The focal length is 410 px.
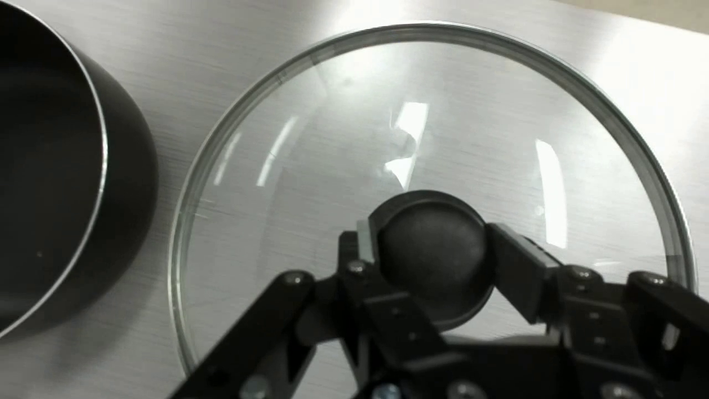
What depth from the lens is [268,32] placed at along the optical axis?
38.3cm

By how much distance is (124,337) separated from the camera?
1.157ft

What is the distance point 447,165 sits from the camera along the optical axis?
0.37 metres

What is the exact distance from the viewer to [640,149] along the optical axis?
0.669ft

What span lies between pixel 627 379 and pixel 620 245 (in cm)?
34.3

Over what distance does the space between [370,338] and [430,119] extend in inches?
12.05

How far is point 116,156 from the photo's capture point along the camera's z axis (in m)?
0.26

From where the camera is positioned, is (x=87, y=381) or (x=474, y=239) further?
(x=87, y=381)

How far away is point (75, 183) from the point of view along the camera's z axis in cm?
36.2

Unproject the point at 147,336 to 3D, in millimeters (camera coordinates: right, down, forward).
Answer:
(-182, 117, 353)

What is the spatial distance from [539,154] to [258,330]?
34.4 centimetres

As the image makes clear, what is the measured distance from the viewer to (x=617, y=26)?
1.271 feet

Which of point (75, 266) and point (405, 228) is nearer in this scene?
point (405, 228)

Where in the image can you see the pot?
(52, 183)

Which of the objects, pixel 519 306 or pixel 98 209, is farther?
pixel 98 209

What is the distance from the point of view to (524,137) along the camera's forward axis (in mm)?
375

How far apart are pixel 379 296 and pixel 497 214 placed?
28.8 centimetres

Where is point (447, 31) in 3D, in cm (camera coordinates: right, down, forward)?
(4.9, -9.1, 21.9)
